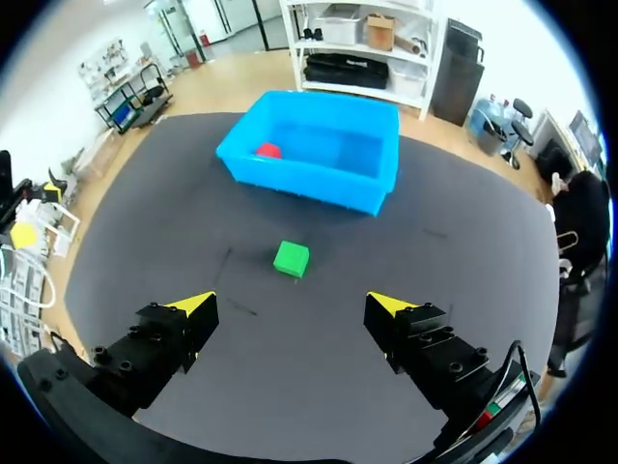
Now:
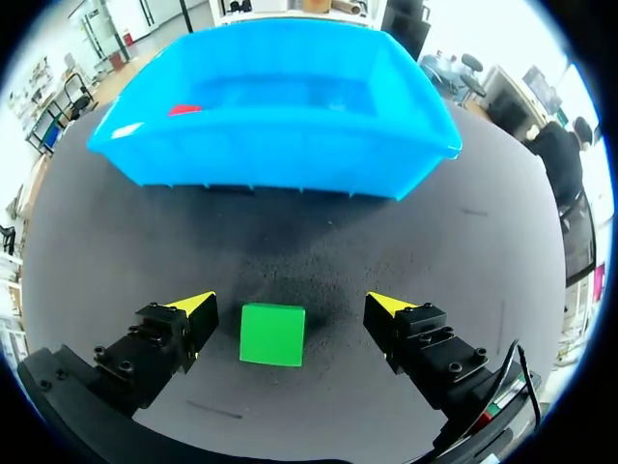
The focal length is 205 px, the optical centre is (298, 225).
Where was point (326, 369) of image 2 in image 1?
[311, 291]
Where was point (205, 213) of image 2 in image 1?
[273, 203]
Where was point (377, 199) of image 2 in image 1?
[361, 213]
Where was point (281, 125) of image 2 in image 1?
[312, 172]
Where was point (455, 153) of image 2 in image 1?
[388, 190]
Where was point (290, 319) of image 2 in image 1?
[299, 250]
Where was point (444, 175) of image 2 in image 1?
[416, 208]
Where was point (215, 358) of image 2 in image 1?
[257, 272]
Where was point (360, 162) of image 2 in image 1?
[347, 192]
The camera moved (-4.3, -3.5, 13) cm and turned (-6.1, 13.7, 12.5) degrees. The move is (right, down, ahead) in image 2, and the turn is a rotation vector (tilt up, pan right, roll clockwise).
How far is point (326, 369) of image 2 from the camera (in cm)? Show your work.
Same point in image 1: (311, 291)
Lens distortion: too large to triangulate
Estimated depth ≈ 10.2 cm
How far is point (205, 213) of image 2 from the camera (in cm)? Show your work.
Same point in image 1: (273, 203)
Lens distortion: too large to triangulate
Estimated depth ≈ 13.4 cm
